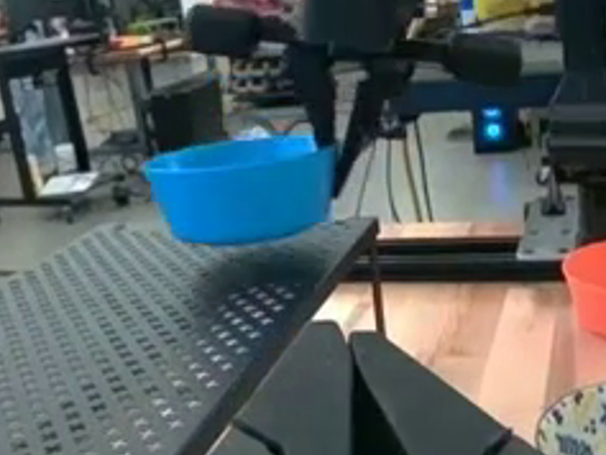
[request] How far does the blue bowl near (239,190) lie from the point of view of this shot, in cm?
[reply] 49 cm.
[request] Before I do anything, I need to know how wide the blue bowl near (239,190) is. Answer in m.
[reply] 0.11 m.
